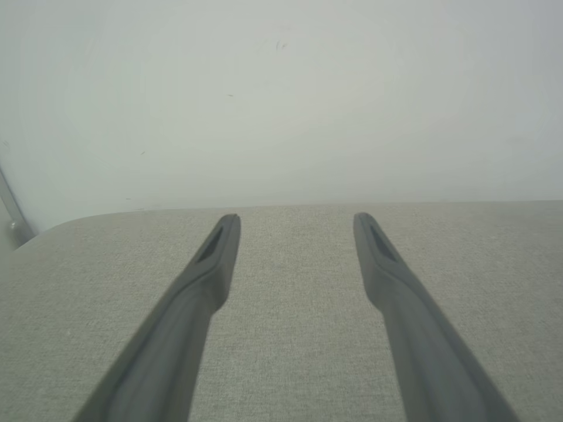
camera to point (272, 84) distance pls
23.4 inches.
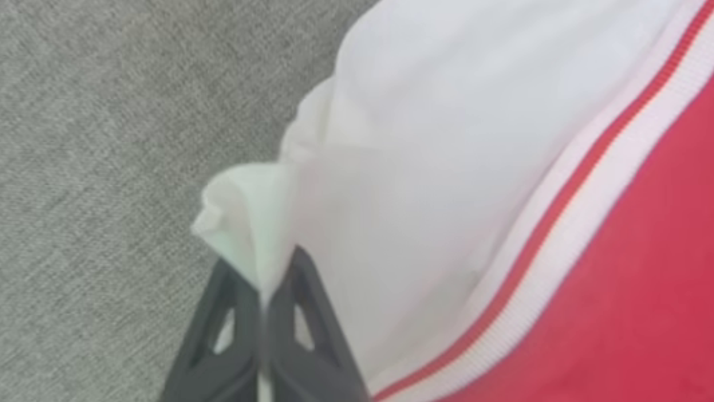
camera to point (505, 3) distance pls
6.3 inches.
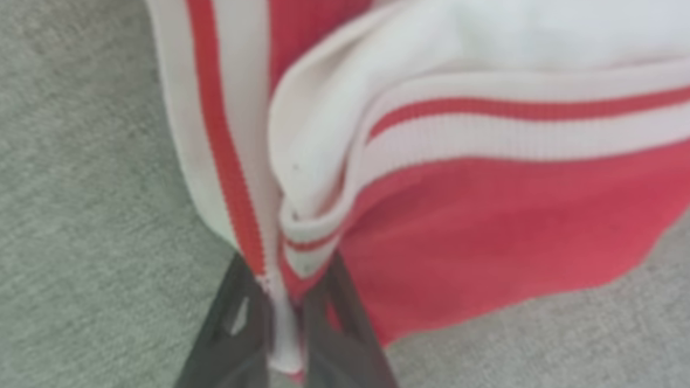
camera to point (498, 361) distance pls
5.3 inches.
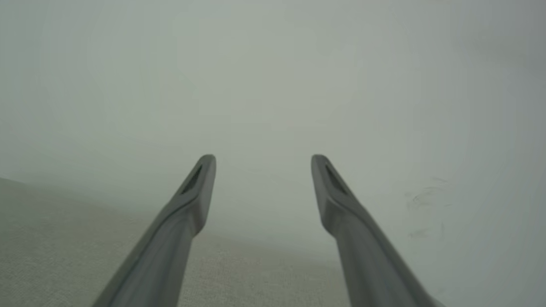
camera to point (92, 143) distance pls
26.0 inches.
